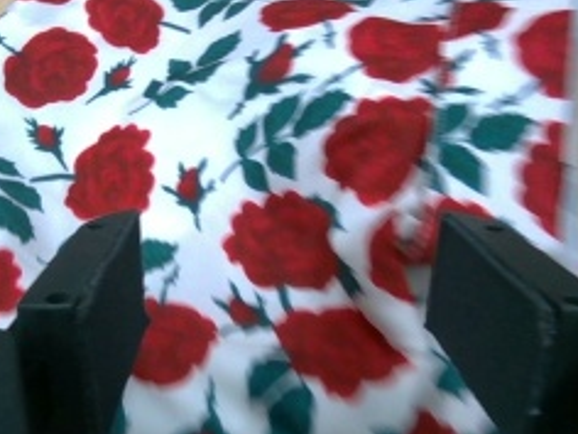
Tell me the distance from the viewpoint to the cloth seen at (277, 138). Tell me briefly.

That's 187 millimetres.

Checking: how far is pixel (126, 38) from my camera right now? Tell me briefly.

Its depth is about 224 millimetres.

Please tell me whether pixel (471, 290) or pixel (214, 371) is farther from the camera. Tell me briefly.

Pixel (214, 371), I'd say.

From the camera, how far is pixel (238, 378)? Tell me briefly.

Maybe 143 millimetres.

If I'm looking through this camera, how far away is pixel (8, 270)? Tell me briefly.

Looks like 164 millimetres.

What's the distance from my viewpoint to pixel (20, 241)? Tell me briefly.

Depth: 171 millimetres.

